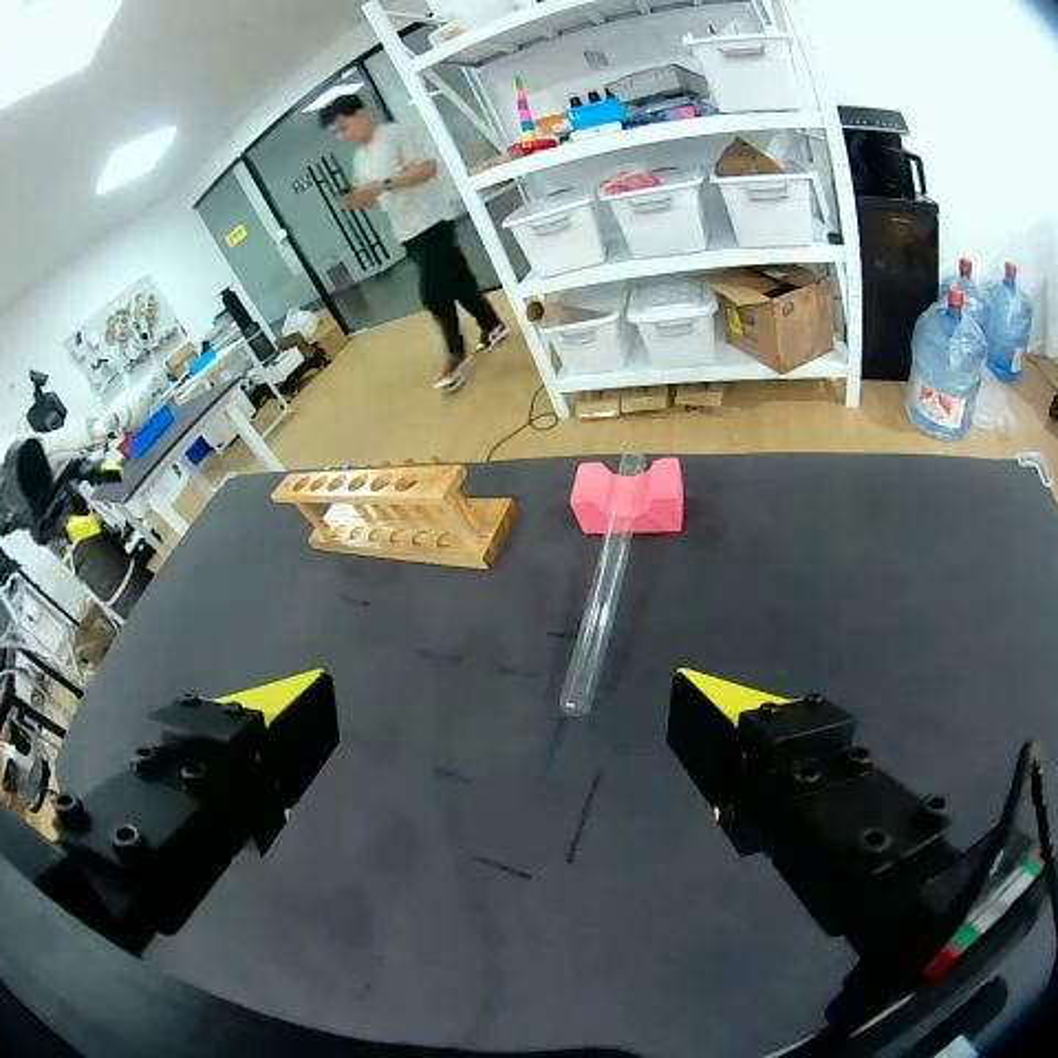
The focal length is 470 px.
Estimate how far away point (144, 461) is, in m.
1.484
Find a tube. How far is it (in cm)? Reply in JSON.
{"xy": [594, 640], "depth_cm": 29.2}
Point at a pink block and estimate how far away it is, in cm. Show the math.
Position in the image: (651, 497)
Endpoints: (571, 498), (681, 495)
Size in pixels = √((681 − 571)² + (498 − 495)²) = 110 px
Physical size ≈ 8.2 cm
Depth = focal length × physical size ÷ size in pixels = 470 × 8.2 ÷ 110 = 35.0 cm
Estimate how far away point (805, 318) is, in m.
1.167
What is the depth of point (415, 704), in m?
0.317
